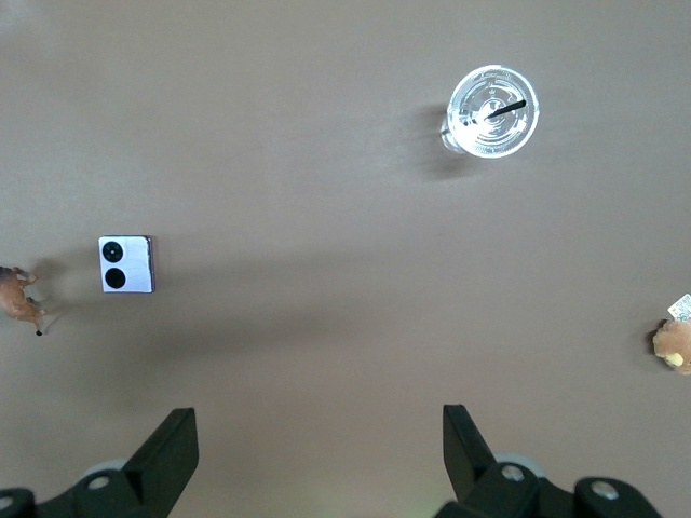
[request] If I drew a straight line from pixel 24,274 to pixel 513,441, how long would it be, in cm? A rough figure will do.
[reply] 80
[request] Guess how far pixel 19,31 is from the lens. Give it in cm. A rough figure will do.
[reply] 59
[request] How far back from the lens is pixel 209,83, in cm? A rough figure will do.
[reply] 59
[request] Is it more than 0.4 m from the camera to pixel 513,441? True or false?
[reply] true
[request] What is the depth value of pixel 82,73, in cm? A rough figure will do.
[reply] 59
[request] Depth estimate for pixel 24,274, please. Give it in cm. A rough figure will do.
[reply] 63
